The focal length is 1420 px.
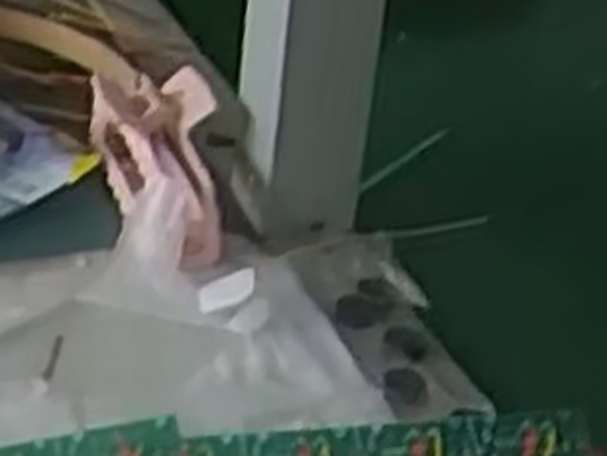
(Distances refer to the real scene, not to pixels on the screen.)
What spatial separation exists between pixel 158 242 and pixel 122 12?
0.881 feet

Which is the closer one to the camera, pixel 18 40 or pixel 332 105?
pixel 332 105

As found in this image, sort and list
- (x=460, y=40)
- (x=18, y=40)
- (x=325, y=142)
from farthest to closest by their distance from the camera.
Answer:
1. (x=460, y=40)
2. (x=18, y=40)
3. (x=325, y=142)

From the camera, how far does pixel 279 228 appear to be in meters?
0.554

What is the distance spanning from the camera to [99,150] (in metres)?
0.590

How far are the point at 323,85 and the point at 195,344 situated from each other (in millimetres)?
118

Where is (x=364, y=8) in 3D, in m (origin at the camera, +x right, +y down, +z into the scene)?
(0.023, -0.082, 0.531)

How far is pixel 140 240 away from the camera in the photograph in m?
0.515

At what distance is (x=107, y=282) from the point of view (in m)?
0.507

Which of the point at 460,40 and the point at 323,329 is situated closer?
the point at 323,329

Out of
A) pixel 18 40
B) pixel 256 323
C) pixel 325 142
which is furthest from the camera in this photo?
pixel 18 40

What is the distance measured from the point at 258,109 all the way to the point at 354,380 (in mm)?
123

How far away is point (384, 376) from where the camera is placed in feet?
1.595

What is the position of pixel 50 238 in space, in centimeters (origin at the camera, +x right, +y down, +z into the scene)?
(-9.6, 0.4, 53.5)

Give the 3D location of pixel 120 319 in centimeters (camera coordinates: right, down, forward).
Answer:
(-6.4, 3.2, 49.7)

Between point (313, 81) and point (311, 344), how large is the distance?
0.348ft

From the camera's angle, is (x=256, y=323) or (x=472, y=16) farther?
(x=472, y=16)

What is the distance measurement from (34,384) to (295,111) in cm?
15.1

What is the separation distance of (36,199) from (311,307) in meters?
0.126

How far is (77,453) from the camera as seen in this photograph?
1.308 feet

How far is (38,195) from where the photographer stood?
0.565m

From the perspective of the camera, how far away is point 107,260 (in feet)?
1.700

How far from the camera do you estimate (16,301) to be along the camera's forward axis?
0.496 m
